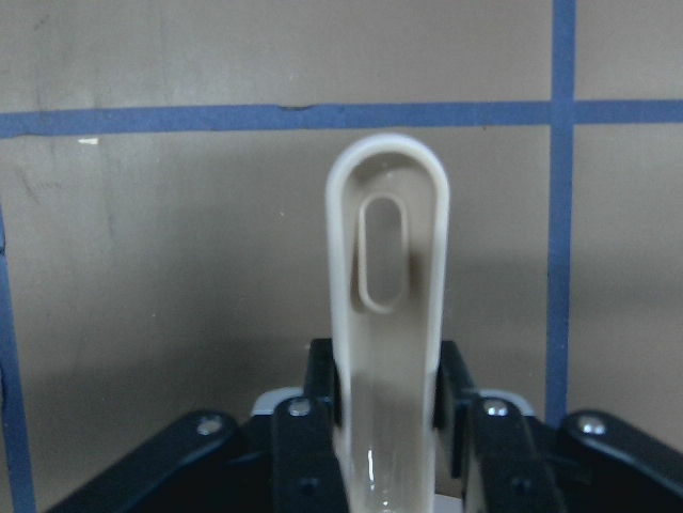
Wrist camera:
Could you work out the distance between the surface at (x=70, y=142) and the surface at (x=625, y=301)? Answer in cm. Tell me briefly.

The distance from the surface at (x=70, y=142) to the surface at (x=625, y=301) is 24.1 cm.

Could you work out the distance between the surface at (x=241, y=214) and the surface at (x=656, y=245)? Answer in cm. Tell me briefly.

The distance from the surface at (x=241, y=214) to the surface at (x=656, y=245) is 17.6 cm.

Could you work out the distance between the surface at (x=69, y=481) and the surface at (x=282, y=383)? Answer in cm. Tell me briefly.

The distance from the surface at (x=69, y=481) to the surface at (x=282, y=383) is 10.2 cm.

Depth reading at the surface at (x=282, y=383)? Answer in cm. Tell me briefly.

In camera coordinates, the surface at (x=282, y=383) has a depth of 21.1 cm.

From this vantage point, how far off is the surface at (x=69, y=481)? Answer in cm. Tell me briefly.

The surface at (x=69, y=481) lies at roughly 21.2 cm from the camera.

